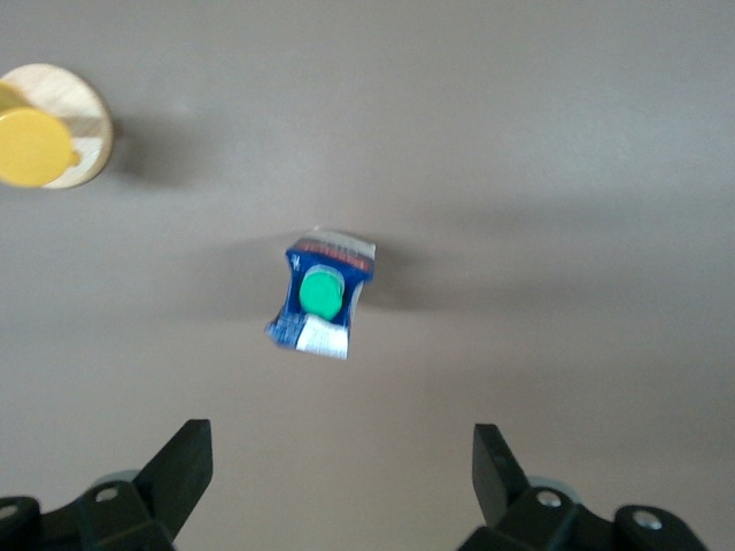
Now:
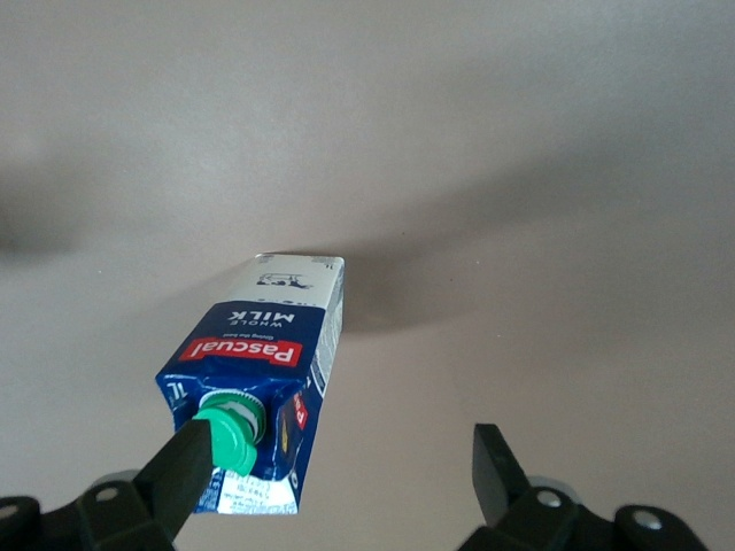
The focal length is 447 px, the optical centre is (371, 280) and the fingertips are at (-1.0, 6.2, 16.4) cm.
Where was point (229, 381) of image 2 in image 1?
[329, 264]
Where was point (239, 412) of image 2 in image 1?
[335, 278]
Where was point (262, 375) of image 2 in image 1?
[348, 267]
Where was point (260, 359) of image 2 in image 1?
[346, 261]
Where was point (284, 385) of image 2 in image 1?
[358, 277]
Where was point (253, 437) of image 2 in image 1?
[338, 296]
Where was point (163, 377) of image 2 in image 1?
[291, 253]
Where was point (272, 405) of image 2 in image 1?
[350, 285]
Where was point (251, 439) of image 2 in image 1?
[339, 296]
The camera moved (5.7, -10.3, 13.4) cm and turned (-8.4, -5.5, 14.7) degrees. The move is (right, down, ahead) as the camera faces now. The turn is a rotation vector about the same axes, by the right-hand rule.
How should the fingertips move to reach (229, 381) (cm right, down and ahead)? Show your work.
In image 1: (329, 264)
Lens distortion: small
Without the rotation = (329, 264) rotated by (8.4, 5.5, -14.7) degrees = (360, 204)
Parallax in y = 204 - 381 = -177 px
Pixels from centre = 204 - 280 = -76 px
Depth = (focal length * move down - pixels from centre * move ahead) / parallax = (447 * (-10.3) - (-76) * 13.4) / (-177) = (-4604.1 - (-1018.4)) / (-177) = -3585.7 / (-177) = 20.3 cm
Right of the camera = (x - centre x) * depth / focal length = (229 - 371) * 20.3 / 447 = -6.4 cm
Down from the camera = (y - centre y) * depth / focal length = (381 - 280) * 20.3 / 447 = 4.6 cm
From the fingertips = (right, down, depth) - fingertips = (-6.4, 4.6, 20.3) - (-1.0, 6.2, 16.4) = (-5.4, -1.6, 3.9) cm
If I closed now, would that point be between the fingertips? no
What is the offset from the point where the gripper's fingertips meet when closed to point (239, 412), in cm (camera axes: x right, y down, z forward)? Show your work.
In image 1: (335, 278)
Lens distortion: small
Without the rotation = (335, 278) rotated by (8.4, 5.5, -14.7) degrees = (370, 217)
Parallax in y = 217 - 412 = -195 px
Pixels from centre = 217 - 280 = -63 px
Depth = (focal length * move down - pixels from centre * move ahead) / parallax = (447 * (-10.3) - (-63) * 13.4) / (-195) = (-4604.1 - (-844.2)) / (-195) = -3759.9 / (-195) = 19.3 cm
Right of the camera = (x - centre x) * depth / focal length = (239 - 371) * 19.3 / 447 = -5.7 cm
Down from the camera = (y - centre y) * depth / focal length = (412 - 280) * 19.3 / 447 = 5.7 cm
From the fingertips = (right, down, depth) - fingertips = (-5.7, 5.7, 19.3) - (-1.0, 6.2, 16.4) = (-4.7, -0.5, 2.9) cm
If I closed now, would that point be between the fingertips? no
